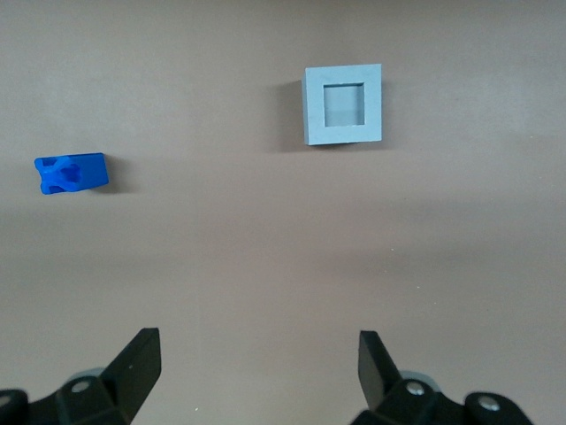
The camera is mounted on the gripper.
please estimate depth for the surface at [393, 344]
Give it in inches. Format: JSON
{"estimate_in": 21.8}

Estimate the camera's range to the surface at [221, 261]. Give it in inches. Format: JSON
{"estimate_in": 20.5}

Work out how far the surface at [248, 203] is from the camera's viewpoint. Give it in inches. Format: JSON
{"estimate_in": 19.9}

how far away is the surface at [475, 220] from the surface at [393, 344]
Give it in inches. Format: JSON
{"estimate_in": 9.3}

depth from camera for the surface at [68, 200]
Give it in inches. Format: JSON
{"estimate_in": 19.6}

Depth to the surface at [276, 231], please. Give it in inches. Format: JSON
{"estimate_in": 20.3}

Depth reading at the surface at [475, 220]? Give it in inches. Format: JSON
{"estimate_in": 20.4}

